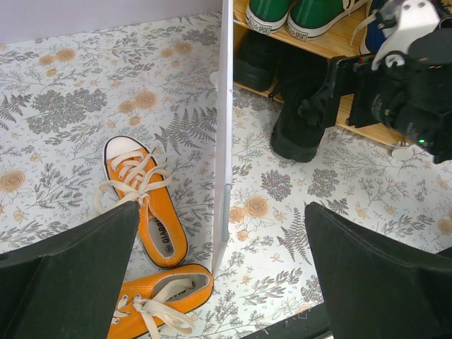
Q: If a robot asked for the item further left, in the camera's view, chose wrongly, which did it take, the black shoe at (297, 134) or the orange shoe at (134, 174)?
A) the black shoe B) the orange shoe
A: A)
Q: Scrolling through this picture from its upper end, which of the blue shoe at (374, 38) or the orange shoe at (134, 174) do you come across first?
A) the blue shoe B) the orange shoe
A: A)
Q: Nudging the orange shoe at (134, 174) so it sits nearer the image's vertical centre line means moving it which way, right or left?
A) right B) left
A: A)
